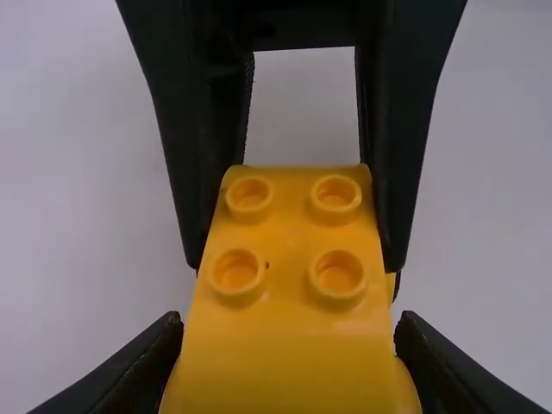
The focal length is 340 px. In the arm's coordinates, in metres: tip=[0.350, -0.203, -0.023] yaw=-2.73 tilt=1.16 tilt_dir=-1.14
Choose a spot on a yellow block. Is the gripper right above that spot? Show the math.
Yellow block: pixel (288, 335)
Going straight down, the gripper lands at: (285, 332)
Gap right in the picture ≈ 0.002 m
Gap up in the picture ≈ -0.015 m
Picture right, in the arm's axes = (cos(yaw), sin(yaw)) = (cos(-2.73), sin(-2.73)) = (-0.916, -0.400)
Picture up, in the arm's axes = (-sin(yaw), cos(yaw)) = (0.400, -0.916)
Move = gap right × picture right + gap up × picture up = 0.002 × (-0.916, -0.400) + (-0.015) × (0.400, -0.916) = (-0.008, 0.013) m
Target = tip + move = (0.350, -0.203) + (-0.008, 0.013) = (0.342, -0.190) m
Length of the move = √((-0.008)² + 0.013²) = 0.015 m
Lined up (within 0.02 m)? 0.015 < 0.02, so yes
